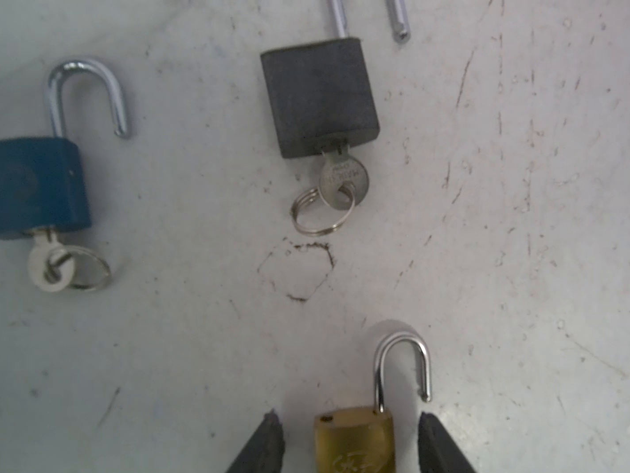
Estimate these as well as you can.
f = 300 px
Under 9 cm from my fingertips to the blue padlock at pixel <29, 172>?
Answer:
no
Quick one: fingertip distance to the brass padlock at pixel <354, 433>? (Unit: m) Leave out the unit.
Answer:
0.005
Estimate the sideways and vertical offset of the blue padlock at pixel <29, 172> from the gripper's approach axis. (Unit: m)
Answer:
0.090 left, then 0.071 up
